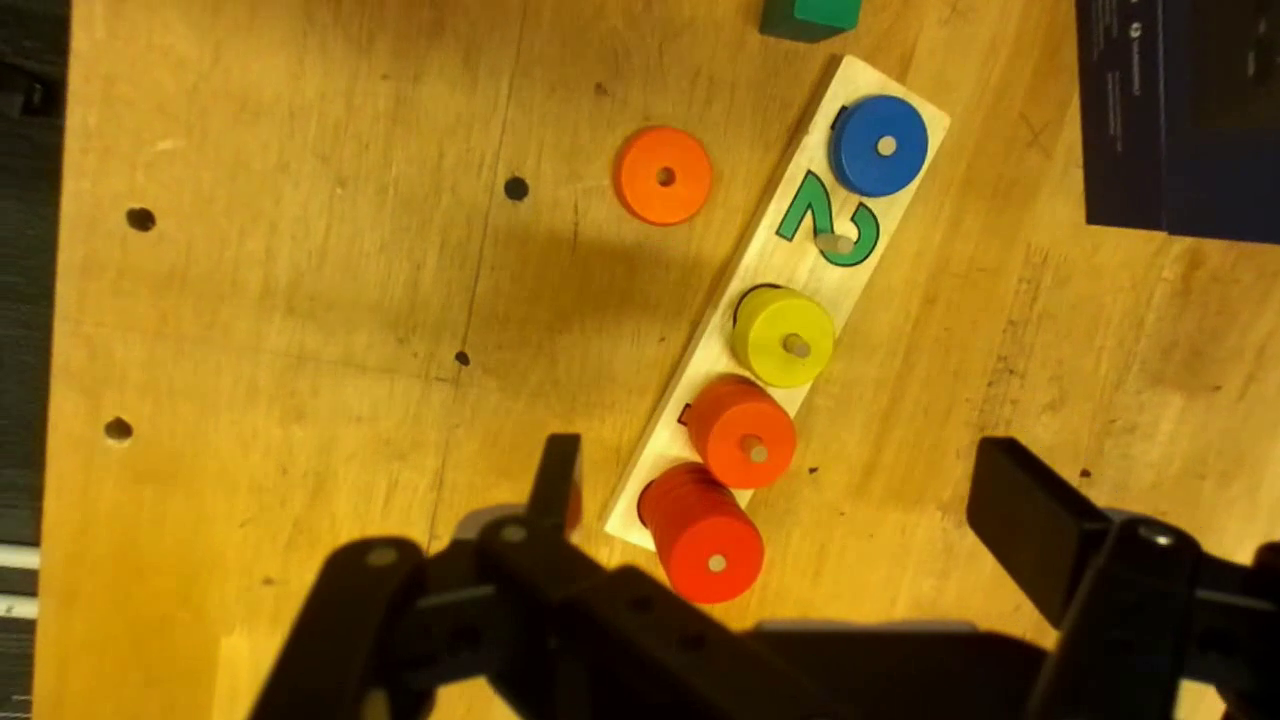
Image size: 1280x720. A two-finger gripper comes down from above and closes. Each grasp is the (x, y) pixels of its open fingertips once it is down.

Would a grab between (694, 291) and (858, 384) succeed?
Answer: Yes

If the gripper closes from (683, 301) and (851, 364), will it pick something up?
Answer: Yes

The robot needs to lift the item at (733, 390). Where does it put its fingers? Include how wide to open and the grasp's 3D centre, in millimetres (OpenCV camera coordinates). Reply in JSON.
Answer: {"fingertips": [[683, 331], [847, 405]], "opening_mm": 78, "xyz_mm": [50, 2, 294]}

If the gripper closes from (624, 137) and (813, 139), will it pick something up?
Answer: No

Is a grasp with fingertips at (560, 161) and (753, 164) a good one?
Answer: Yes

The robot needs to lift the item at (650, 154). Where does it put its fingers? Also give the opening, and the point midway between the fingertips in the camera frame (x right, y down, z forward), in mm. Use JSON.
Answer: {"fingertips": [[655, 248], [663, 99]], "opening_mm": 56, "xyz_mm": [6, -74, 286]}

